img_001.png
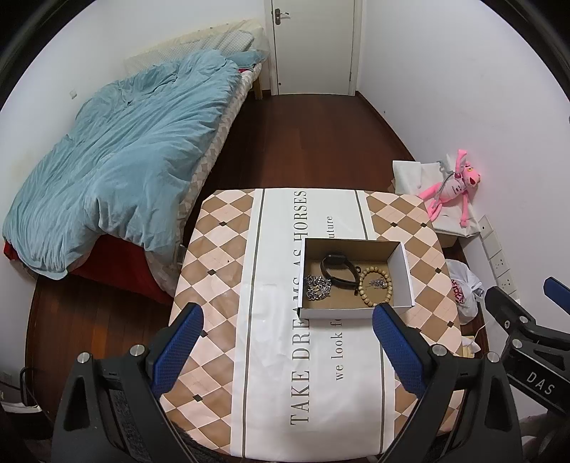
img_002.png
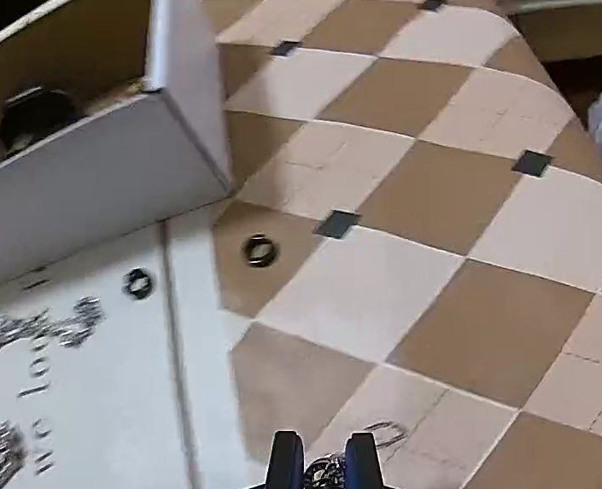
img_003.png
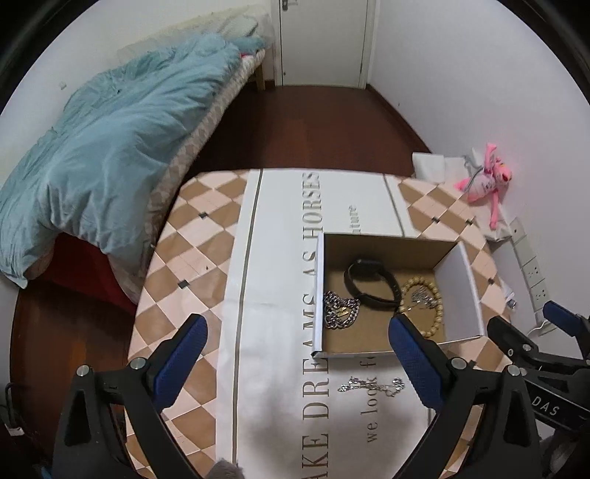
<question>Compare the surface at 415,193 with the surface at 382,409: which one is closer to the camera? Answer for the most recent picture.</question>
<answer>Should be the surface at 382,409.</answer>
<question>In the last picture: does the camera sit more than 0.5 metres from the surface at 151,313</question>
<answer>No</answer>
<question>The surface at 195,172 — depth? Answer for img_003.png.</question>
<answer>Close to 1.084 metres.</answer>
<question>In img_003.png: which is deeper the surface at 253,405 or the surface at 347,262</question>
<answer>The more distant is the surface at 347,262.</answer>
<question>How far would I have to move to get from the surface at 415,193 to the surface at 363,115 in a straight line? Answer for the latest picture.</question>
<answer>1.483 metres</answer>
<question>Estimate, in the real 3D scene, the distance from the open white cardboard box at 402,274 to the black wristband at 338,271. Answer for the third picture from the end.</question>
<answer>0.118 metres</answer>
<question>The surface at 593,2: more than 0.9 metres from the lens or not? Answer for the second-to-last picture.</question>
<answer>No</answer>
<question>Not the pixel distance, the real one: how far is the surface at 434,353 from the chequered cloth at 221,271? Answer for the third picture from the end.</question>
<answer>It's about 0.389 metres.</answer>
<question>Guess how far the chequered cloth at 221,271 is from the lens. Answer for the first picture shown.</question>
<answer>Depth: 0.406 metres.</answer>
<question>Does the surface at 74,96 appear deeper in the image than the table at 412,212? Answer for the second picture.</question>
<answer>Yes</answer>
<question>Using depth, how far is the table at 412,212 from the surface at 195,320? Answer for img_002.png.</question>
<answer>The distance is about 0.096 metres.</answer>
